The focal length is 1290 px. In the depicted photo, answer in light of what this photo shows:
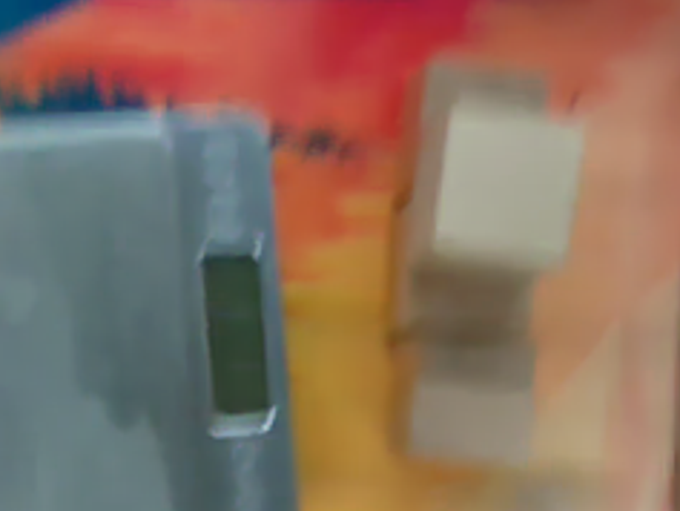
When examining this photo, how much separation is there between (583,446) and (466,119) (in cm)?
10.6

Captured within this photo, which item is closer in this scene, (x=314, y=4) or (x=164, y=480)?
(x=164, y=480)

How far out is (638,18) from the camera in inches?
13.68

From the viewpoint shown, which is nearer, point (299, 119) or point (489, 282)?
point (489, 282)

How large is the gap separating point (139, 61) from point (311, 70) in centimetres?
4.3

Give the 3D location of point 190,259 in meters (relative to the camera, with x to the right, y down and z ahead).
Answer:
(-0.036, 0.001, 0.314)

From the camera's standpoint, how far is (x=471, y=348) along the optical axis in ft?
1.006

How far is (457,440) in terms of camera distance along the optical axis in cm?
30.5

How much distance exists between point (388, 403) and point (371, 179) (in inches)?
2.27

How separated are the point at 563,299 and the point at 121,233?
11.6cm

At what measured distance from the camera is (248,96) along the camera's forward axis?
1.086ft

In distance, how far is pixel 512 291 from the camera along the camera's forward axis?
1.004 ft

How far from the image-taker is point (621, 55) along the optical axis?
346mm

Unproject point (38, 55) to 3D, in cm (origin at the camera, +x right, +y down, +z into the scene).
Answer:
(-7.4, -4.9, 32.4)

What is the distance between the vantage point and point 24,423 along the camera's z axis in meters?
0.303

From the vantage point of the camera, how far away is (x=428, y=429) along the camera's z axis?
30.5 centimetres

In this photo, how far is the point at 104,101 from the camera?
0.325 m

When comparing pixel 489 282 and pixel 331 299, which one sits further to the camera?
pixel 331 299

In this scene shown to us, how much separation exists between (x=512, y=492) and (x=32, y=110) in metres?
0.155

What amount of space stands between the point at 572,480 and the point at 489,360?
5.2 centimetres

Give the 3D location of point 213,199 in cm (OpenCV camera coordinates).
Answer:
(-3.1, -1.4, 31.6)
